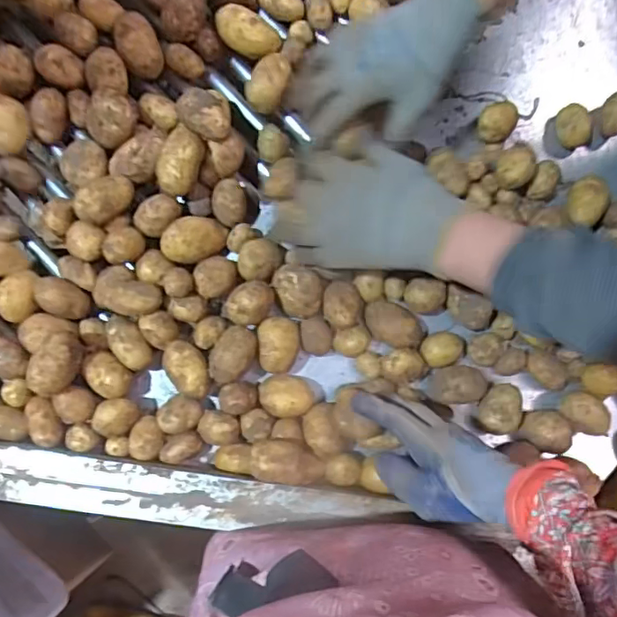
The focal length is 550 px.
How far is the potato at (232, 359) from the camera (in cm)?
52.6
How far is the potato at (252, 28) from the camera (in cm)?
54.0
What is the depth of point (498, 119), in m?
0.552
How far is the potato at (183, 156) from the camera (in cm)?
52.5
